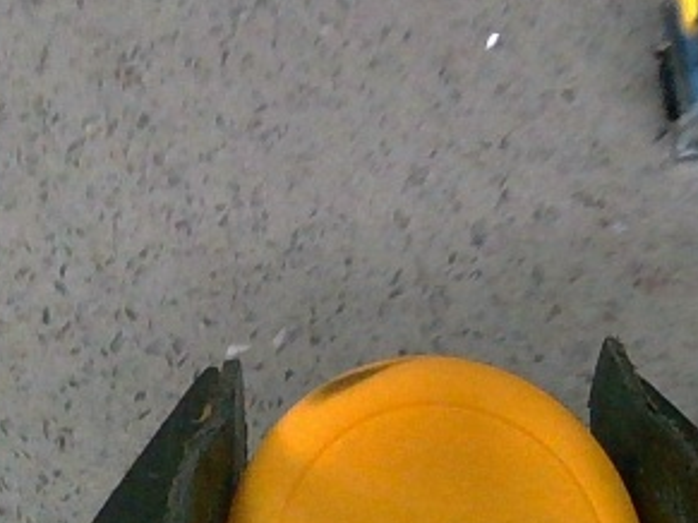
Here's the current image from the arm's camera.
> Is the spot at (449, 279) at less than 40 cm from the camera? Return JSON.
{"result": true}
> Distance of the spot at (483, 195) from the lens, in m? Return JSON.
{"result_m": 0.195}
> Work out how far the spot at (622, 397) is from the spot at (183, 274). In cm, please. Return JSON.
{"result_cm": 11.4}
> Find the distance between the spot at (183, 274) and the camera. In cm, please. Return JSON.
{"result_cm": 19.2}
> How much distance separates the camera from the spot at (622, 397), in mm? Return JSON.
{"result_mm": 95}
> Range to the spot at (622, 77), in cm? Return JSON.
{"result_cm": 20.5}
